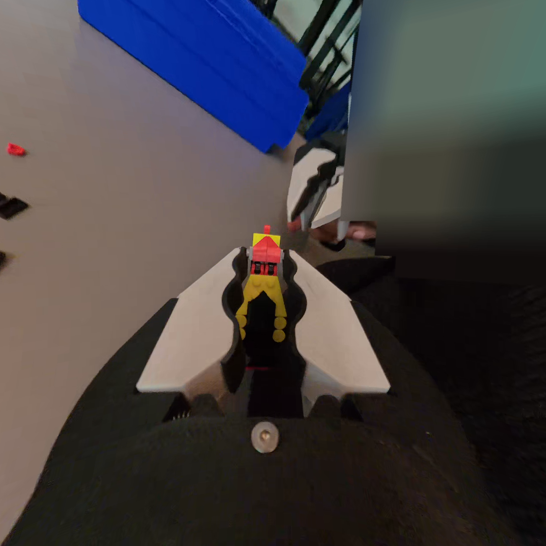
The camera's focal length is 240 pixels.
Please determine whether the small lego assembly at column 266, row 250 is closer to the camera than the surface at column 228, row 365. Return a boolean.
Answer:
false
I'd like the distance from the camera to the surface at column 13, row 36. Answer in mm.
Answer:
211 mm
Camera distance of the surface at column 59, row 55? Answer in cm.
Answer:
23.3 cm
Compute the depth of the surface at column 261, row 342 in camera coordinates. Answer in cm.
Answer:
12.8 cm
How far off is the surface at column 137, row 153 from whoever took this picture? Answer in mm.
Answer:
231 mm
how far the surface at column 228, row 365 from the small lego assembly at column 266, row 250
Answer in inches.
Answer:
3.0 in
